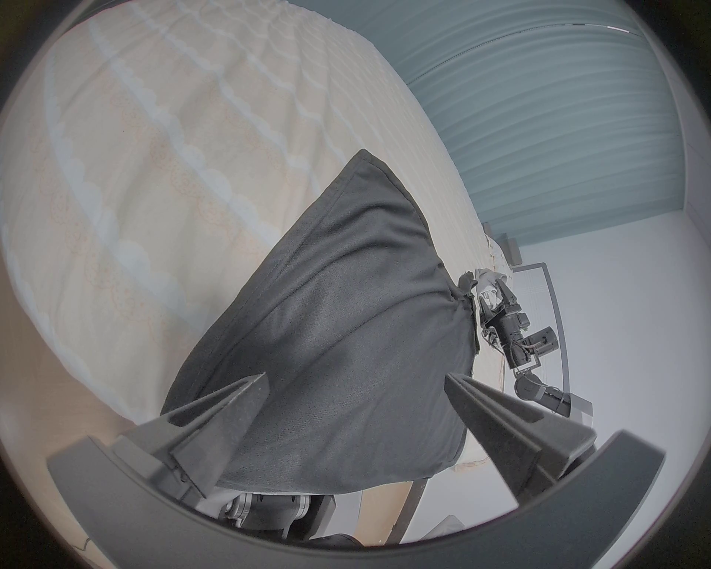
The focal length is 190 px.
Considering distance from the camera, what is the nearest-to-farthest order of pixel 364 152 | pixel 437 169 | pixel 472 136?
pixel 364 152 < pixel 437 169 < pixel 472 136

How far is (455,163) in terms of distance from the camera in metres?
1.251

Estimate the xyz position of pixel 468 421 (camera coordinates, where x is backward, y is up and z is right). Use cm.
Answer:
(-6.6, -6.0, 5.1)

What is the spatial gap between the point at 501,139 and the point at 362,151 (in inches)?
60.29

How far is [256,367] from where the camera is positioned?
0.113 meters

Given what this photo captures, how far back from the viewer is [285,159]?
15.5 cm

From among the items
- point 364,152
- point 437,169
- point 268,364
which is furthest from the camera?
point 437,169

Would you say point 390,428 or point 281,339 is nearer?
point 281,339

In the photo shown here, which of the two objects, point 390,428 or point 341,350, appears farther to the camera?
point 390,428

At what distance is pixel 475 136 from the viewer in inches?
40.67

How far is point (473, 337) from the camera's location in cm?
49.1

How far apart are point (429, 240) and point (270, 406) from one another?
349mm

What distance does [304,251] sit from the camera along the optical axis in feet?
0.506

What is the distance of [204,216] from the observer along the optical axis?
0.104m

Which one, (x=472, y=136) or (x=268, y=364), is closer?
(x=268, y=364)

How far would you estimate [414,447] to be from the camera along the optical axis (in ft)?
0.740

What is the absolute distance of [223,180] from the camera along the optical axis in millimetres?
115

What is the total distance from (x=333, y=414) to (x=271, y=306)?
0.105 meters

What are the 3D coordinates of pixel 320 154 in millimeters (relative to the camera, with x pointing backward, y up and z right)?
(-187, 144, -38)

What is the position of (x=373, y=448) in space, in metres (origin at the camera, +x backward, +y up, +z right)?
(-0.171, -0.179, 0.021)

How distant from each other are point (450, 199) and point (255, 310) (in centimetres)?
71.0

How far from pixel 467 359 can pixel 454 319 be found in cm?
15.2

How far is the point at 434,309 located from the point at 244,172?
1.049ft
